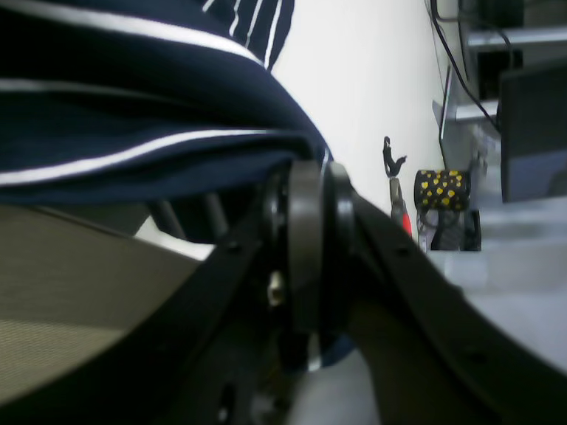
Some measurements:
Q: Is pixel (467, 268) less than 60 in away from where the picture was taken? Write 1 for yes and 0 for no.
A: 1
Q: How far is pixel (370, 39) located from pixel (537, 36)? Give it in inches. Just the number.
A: 37.6
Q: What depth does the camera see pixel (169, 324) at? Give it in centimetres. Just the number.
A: 6.6
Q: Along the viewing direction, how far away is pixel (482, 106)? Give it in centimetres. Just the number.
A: 112.2
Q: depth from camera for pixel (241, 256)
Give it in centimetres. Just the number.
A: 8.5
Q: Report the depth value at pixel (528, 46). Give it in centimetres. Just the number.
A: 121.4
